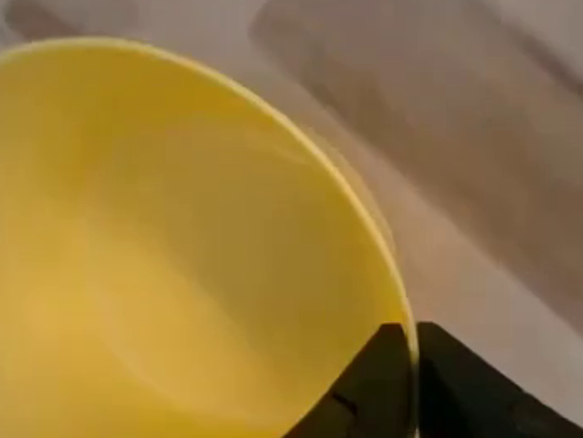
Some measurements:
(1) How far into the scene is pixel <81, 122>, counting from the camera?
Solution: 13.6 centimeters.
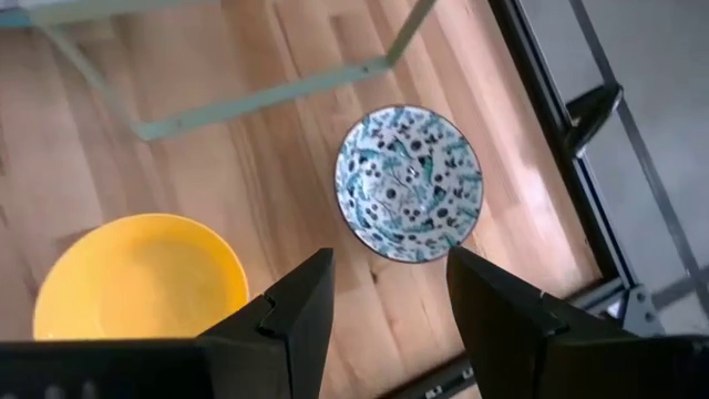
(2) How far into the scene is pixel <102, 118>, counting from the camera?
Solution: 27.4 centimeters.
